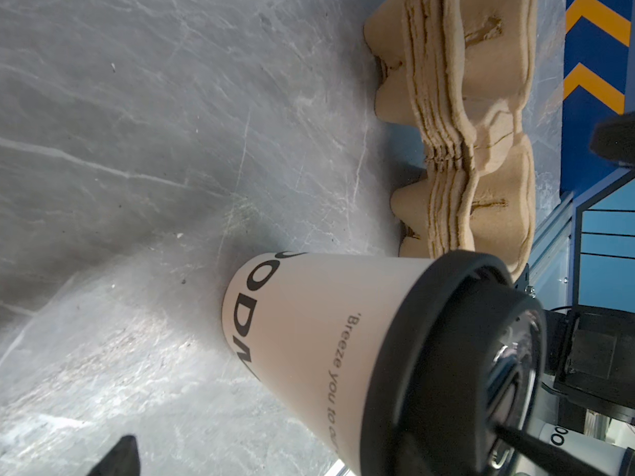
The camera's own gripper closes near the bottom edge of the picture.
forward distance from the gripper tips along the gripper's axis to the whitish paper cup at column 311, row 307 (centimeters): 4.4
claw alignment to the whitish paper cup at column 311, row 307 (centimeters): 1.6 to the right, then 1.5 up
